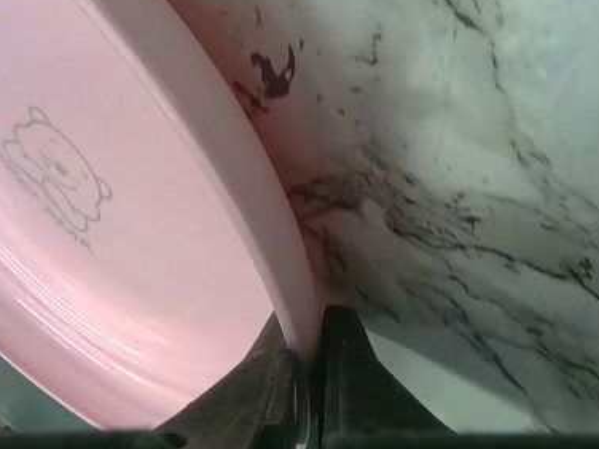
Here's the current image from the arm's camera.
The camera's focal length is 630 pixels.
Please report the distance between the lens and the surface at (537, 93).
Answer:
about 3.5 in
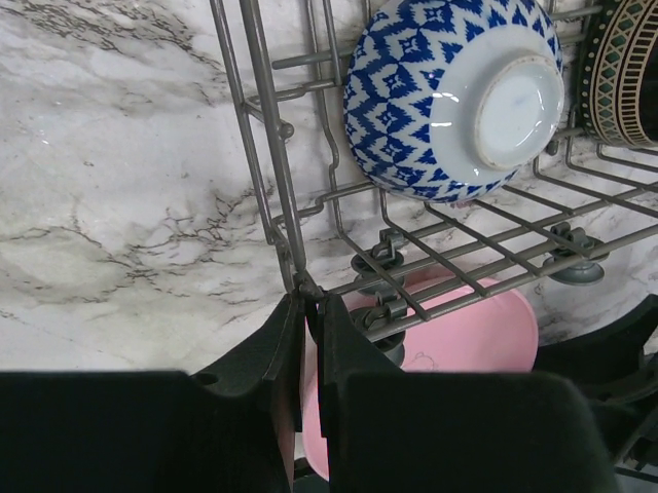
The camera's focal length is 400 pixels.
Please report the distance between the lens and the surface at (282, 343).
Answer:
about 3.7 in
